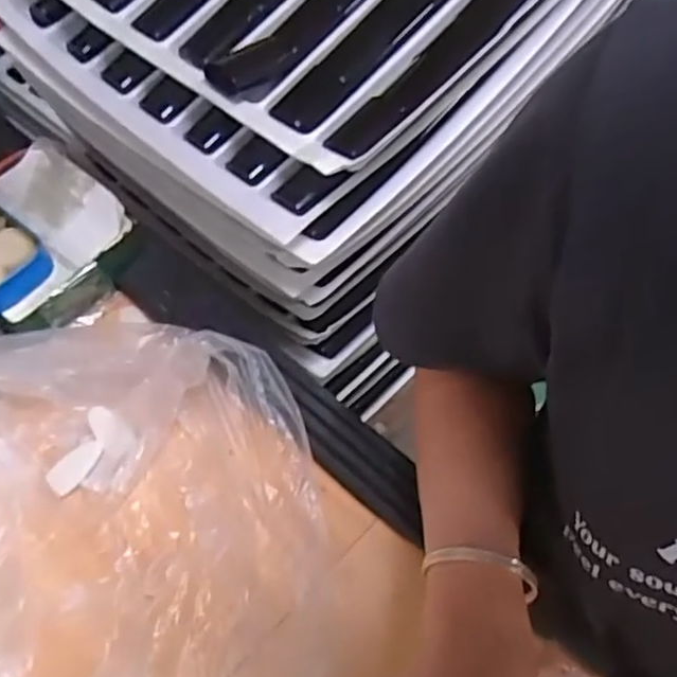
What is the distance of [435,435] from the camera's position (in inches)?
15.16

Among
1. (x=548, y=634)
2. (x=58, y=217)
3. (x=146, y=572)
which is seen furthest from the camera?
(x=58, y=217)

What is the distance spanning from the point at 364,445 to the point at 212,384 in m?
0.12

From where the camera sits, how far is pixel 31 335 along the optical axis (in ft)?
1.66

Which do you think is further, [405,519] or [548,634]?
[405,519]

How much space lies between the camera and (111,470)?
1.555 ft

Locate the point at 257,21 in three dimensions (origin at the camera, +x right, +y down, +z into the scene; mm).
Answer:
(-56, -222, 506)

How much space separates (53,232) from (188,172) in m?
0.14

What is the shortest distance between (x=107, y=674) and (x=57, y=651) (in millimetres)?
41

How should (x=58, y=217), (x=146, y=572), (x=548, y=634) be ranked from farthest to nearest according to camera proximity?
1. (x=58, y=217)
2. (x=146, y=572)
3. (x=548, y=634)

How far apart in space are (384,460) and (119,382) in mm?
200

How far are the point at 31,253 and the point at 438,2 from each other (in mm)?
354

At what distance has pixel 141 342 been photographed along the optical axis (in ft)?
1.54

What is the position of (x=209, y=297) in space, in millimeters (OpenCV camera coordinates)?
(-107, -32, 570)

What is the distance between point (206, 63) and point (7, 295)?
21.6 cm

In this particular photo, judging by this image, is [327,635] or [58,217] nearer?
[327,635]

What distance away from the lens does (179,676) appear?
16.19 inches

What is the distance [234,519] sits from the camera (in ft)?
1.46

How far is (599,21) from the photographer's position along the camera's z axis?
0.62m

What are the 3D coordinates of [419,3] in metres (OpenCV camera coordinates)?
(0.059, -0.240, 0.514)

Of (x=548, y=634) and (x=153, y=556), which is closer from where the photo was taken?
(x=548, y=634)

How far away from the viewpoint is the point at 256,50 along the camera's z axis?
489 mm

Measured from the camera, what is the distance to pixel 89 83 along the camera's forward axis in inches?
20.61
